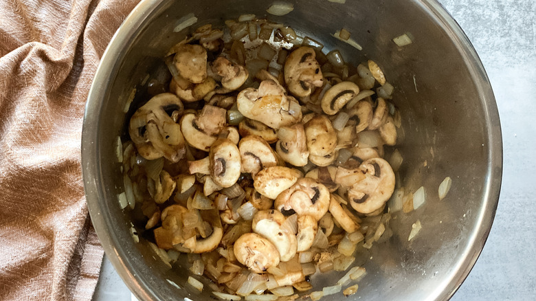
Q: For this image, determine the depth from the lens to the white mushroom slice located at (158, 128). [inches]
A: approximately 14.0 inches
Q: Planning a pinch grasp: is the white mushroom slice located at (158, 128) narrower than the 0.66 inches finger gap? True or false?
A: false
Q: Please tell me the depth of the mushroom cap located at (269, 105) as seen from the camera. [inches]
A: approximately 14.5 inches
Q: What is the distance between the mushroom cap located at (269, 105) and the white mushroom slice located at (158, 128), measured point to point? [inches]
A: approximately 2.6 inches
